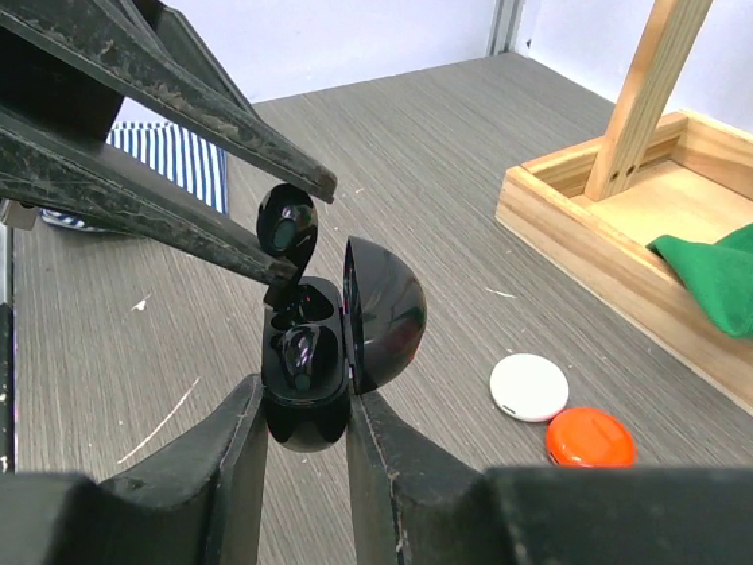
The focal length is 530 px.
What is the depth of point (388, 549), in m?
0.06
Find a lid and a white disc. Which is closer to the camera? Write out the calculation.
Lid: pixel (583, 438), depth ≈ 31.1 cm
White disc: pixel (530, 389), depth ≈ 34.3 cm
Compare the depths: 31.1 < 34.3
Closer: lid
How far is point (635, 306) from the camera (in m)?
0.39
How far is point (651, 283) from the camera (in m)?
0.37
